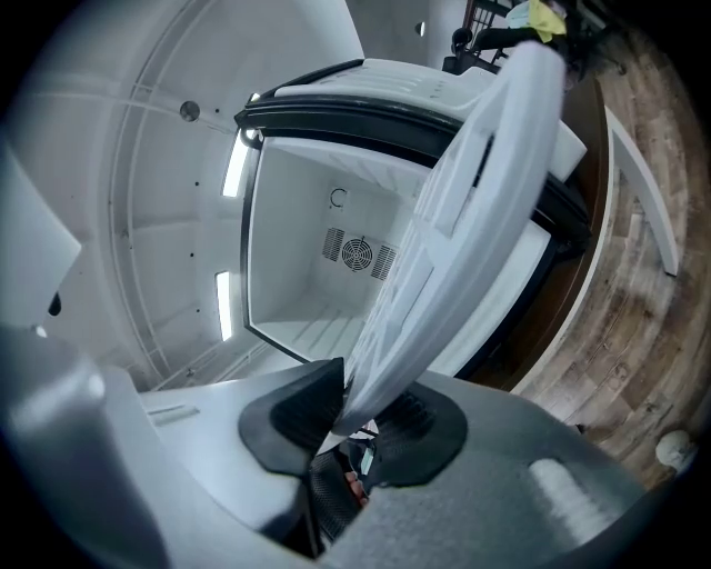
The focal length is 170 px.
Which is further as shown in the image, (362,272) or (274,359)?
(274,359)

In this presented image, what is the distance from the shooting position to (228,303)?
76.81 inches

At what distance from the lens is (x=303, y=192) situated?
0.305m

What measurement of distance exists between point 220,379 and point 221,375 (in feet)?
0.253

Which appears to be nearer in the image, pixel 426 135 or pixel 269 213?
pixel 426 135

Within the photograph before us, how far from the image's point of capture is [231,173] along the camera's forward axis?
4.370 feet

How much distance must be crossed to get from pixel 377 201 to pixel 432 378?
360 millimetres

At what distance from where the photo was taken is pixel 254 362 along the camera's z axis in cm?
281.8

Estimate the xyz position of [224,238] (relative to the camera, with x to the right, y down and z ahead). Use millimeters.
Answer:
(-2021, -616, 2174)

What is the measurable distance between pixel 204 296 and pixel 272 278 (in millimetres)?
2872

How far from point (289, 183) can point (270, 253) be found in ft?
0.439

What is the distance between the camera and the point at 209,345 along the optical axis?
2.197 metres

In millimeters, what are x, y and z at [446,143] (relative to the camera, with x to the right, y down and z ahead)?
(77, -114, 110)

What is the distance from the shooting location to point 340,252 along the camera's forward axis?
42.3 centimetres

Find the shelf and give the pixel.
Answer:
[460,221]

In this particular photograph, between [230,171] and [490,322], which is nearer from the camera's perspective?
[490,322]

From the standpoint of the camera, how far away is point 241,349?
8.476 feet

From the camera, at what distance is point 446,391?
6.1cm
